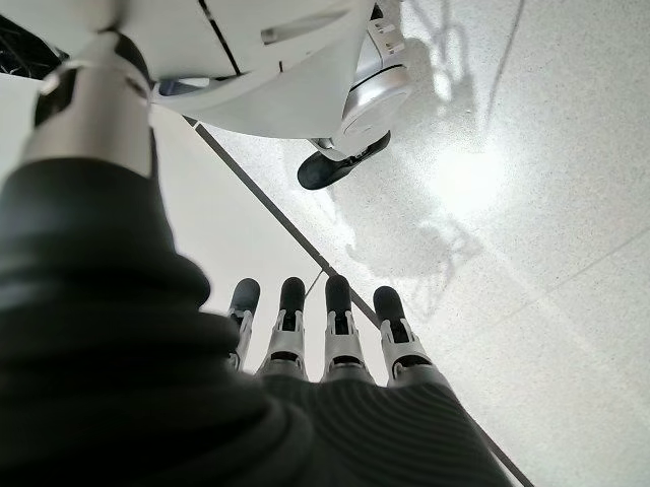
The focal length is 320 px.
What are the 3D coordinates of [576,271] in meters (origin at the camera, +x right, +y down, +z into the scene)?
(0.476, 0.081, 0.572)

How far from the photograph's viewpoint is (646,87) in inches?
19.61

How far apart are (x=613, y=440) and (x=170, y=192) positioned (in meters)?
0.905

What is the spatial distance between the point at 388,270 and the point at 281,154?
322mm

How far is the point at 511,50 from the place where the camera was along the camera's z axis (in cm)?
52.5

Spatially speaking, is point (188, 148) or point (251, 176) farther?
point (251, 176)

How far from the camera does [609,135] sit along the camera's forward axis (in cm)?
52.1

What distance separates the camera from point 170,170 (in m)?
0.449

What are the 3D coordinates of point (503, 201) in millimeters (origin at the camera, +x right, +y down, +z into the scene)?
(352, -42, 573)

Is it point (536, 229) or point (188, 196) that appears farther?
point (536, 229)

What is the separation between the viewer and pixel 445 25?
53.8 cm

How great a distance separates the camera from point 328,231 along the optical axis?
2.172 ft

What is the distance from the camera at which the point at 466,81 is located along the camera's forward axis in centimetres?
54.7

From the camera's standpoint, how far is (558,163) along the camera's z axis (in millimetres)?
544

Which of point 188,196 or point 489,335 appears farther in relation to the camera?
point 489,335

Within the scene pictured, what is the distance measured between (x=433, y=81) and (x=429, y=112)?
4.9 centimetres

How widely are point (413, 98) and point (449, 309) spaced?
0.407 m

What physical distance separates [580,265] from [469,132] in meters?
0.300

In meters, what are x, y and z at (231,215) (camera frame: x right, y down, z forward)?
(-0.111, -0.015, 0.489)

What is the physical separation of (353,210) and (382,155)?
0.387ft

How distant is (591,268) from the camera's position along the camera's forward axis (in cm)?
56.5
